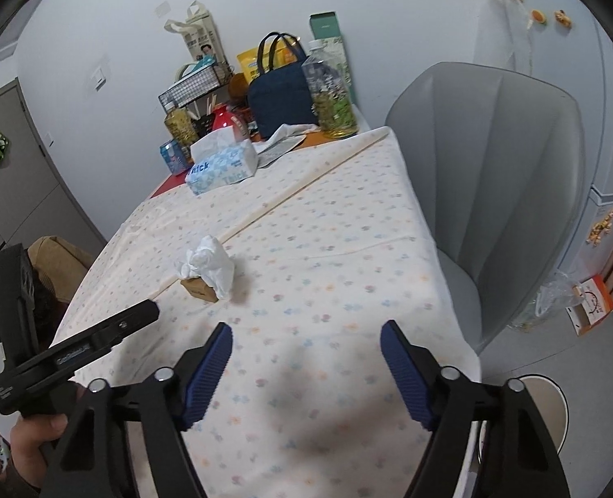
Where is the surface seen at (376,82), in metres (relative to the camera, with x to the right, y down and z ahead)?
(0.257, -0.613, 0.754)

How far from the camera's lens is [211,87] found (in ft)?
2.256

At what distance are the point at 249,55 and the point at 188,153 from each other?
15.09 inches

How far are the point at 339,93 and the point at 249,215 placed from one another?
333mm

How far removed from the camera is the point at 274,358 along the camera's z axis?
0.196 m

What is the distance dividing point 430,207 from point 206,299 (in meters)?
0.536

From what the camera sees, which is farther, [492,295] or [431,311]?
[492,295]

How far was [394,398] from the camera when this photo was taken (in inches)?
5.67

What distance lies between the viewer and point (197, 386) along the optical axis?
0.069 metres

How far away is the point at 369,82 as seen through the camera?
755 millimetres

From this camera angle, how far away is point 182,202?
45.9 cm

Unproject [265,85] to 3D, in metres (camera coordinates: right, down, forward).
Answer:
(-0.100, -0.408, 0.525)

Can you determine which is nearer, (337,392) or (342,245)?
(337,392)

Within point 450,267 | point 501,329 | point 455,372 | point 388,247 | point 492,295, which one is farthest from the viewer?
point 450,267

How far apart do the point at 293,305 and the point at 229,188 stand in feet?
1.025

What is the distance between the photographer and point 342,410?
0.149 m

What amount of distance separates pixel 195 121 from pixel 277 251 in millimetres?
725

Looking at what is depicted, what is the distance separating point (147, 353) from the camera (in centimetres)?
23.1

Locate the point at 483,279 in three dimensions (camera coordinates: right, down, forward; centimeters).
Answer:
(38.9, 6.4, 45.1)

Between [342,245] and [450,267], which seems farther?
[450,267]

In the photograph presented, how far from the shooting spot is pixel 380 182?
34.4cm

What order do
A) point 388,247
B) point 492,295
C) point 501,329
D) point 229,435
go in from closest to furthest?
point 229,435, point 388,247, point 501,329, point 492,295

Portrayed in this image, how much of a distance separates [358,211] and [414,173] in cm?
33.1
